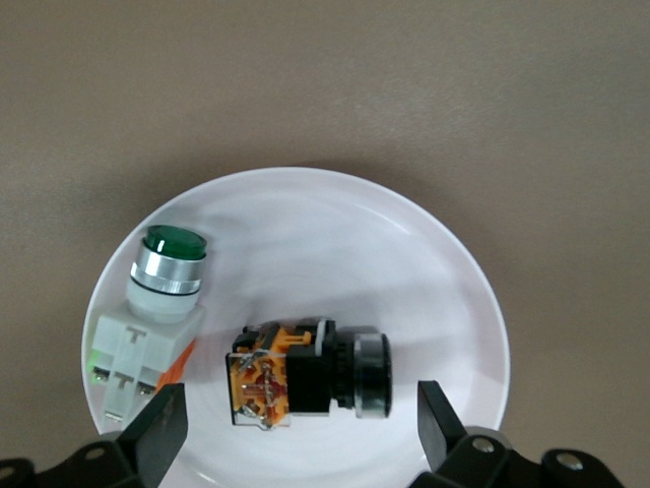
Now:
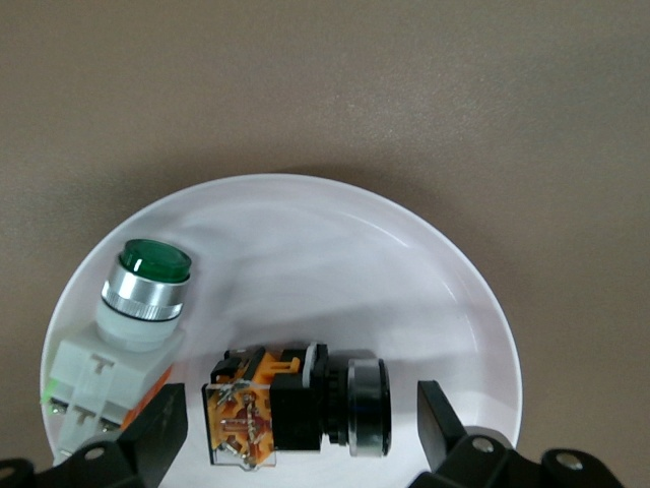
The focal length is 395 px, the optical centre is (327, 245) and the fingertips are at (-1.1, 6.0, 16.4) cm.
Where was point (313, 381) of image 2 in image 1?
[324, 350]
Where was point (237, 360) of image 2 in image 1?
[254, 334]
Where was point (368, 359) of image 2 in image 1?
[372, 334]
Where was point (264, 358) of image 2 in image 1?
[279, 332]
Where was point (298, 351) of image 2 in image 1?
[309, 326]
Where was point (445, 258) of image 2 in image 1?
[442, 245]
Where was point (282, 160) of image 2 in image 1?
[295, 154]
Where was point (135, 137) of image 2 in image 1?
[163, 134]
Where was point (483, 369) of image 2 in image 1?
[475, 347]
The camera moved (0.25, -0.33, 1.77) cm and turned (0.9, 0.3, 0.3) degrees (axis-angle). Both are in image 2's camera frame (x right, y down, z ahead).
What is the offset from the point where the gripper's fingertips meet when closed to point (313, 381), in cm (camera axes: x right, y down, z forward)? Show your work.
Match in image 1: (324, 350)
Lens distortion: small
Without the rotation = (324, 350) rotated by (-0.9, -0.3, -0.3) degrees = (322, 357)
Shift in y = 357 - 381 = -24 px
Pixels from centre = 357 - 245 = 112 px
Depth = (focal length × move down - pixels from centre × move ahead) / shift = (395 × (-0.33) - 112 × 1.77) / (-24) = (-130.35 - 198.24) / (-24) = -328.59 / (-24) = 13.7 cm
Right of the camera = (x - centre x) × depth / focal length = (313 - 327) × 13.7 / 395 = -0.5 cm
Down from the camera = (y - centre y) × depth / focal length = (381 - 245) × 13.7 / 395 = 4.7 cm
Offset = (right, down, depth) - fingertips = (-0.5, 4.7, 13.7) - (-1.1, 6.0, 16.4) = (0.6, -1.3, -2.7) cm
If I closed now, would that point be between the fingertips? maybe
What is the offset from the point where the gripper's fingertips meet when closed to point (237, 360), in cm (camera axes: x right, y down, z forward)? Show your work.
Match in image 1: (254, 334)
Lens distortion: small
Without the rotation = (254, 334) rotated by (-0.9, -0.3, -0.3) degrees = (252, 341)
Shift in y = 341 - 360 = -19 px
Pixels from centre = 341 - 245 = 96 px
Depth = (focal length × move down - pixels from centre × move ahead) / shift = (395 × (-0.33) - 96 × 1.77) / (-19) = (-130.35 - 169.92) / (-19) = -300.27 / (-19) = 15.8 cm
Right of the camera = (x - centre x) × depth / focal length = (237 - 327) × 15.8 / 395 = -3.6 cm
Down from the camera = (y - centre y) × depth / focal length = (360 - 245) × 15.8 / 395 = 4.6 cm
Offset = (right, down, depth) - fingertips = (-3.6, 4.6, 15.8) - (-1.1, 6.0, 16.4) = (-2.5, -1.4, -0.6) cm
If I closed now, would that point be between the fingertips? maybe
